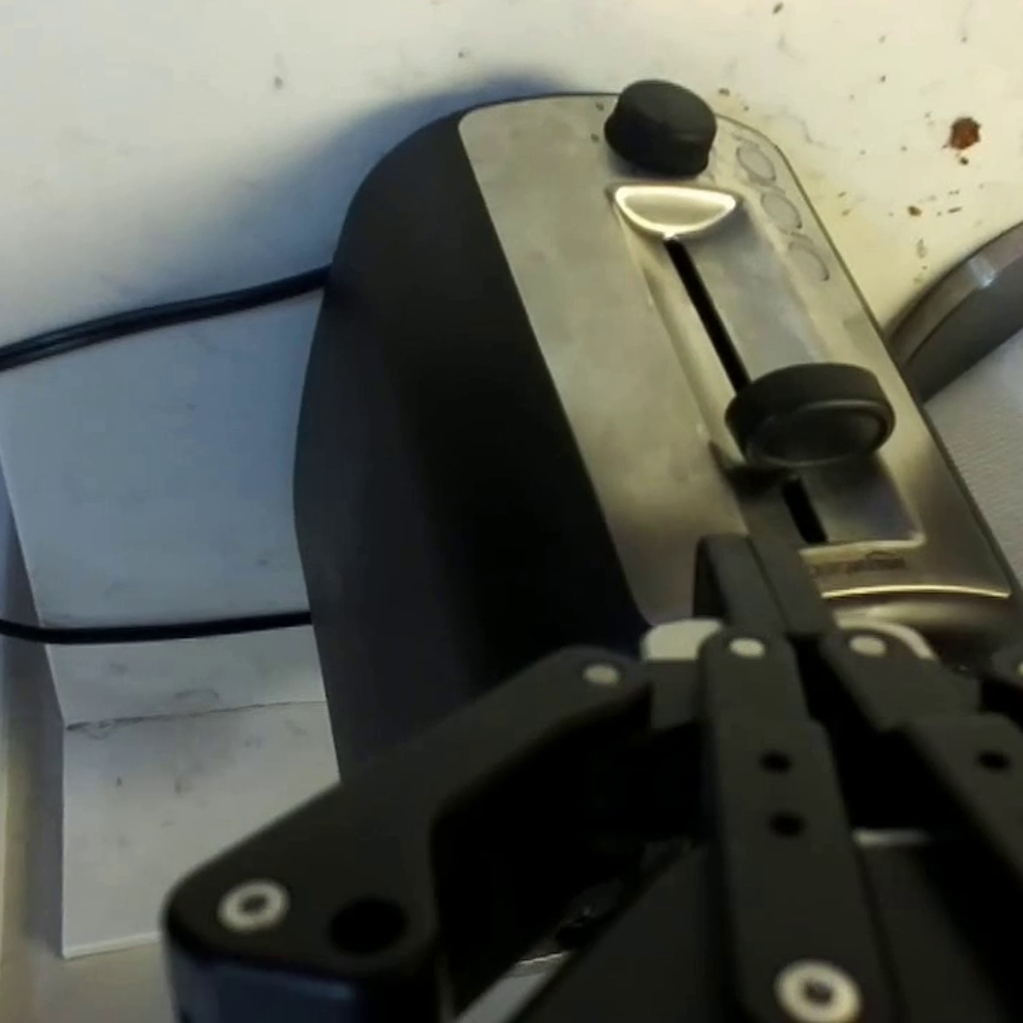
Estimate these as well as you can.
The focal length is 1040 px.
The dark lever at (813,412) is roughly two centimetres across.
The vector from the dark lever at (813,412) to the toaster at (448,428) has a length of eight centimetres.
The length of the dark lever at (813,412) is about three centimetres.
